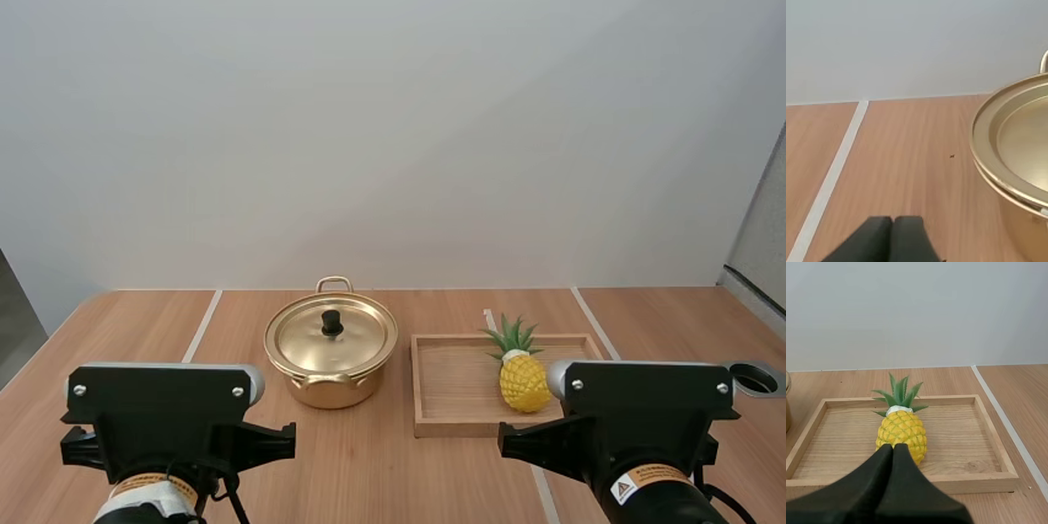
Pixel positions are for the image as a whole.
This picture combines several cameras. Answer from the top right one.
Report the depth value at point (1023, 64). Use meters.
approx. 0.469 m
Let me know the depth of point (838, 85). Use meters.
approx. 0.512 m
Range to point (1024, 132) in meters?
approx. 0.284 m
Guess how far point (867, 199) is from the lens. Use meters.
approx. 0.368 m
Checking: how far is point (949, 149) from my camera right now in meters?
approx. 0.414 m
Quick sanity check: point (833, 64) more than 0.27 m out from the camera?
yep
how about point (808, 24), is it farther than 1 m from the camera
nope
